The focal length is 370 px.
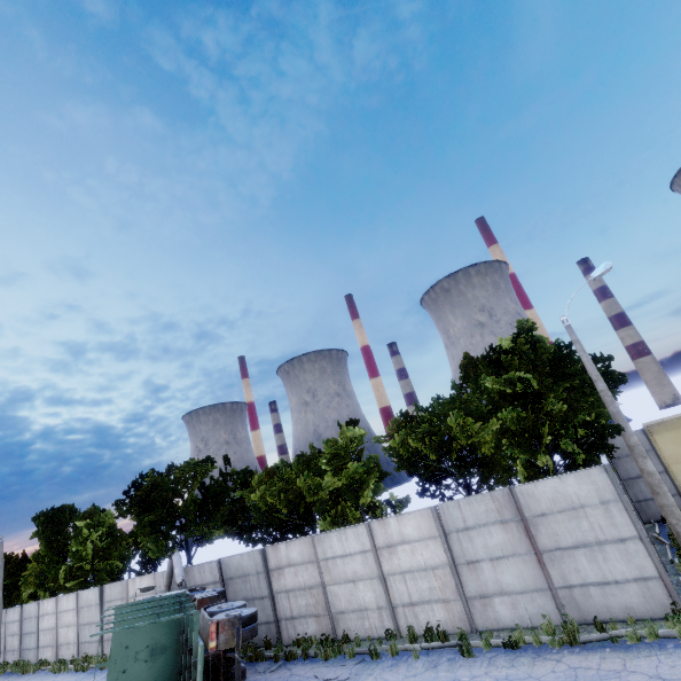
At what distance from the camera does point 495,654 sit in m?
10.1

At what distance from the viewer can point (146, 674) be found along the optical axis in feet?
43.2

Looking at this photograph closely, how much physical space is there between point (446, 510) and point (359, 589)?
4644mm

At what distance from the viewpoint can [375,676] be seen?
10.9 metres

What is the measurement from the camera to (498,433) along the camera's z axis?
14326 millimetres

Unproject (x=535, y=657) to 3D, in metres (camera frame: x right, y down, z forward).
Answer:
(5.03, 8.17, 9.44)

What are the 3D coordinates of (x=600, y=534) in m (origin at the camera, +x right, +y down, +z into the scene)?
(7.29, 5.49, 10.23)

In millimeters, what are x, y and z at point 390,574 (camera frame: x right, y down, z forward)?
(1818, 8518, 13327)

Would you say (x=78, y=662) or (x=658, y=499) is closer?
(x=658, y=499)

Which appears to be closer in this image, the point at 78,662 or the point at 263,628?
the point at 263,628

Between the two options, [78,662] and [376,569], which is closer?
[376,569]

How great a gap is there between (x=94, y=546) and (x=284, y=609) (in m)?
22.7

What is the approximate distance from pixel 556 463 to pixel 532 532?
3489 mm

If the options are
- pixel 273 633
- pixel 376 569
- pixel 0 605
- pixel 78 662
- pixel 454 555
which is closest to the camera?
pixel 454 555

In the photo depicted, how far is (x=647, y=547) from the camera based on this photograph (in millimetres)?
9622

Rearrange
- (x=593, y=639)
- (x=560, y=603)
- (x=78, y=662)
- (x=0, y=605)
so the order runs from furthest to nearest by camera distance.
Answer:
1. (x=0, y=605)
2. (x=78, y=662)
3. (x=560, y=603)
4. (x=593, y=639)

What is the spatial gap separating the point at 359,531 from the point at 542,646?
643cm

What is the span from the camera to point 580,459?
12.5 meters

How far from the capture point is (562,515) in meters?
10.8

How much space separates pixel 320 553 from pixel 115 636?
7.59 meters

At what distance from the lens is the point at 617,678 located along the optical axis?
7.88 meters

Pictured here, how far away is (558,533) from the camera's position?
10.8m

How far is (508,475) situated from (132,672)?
1484cm
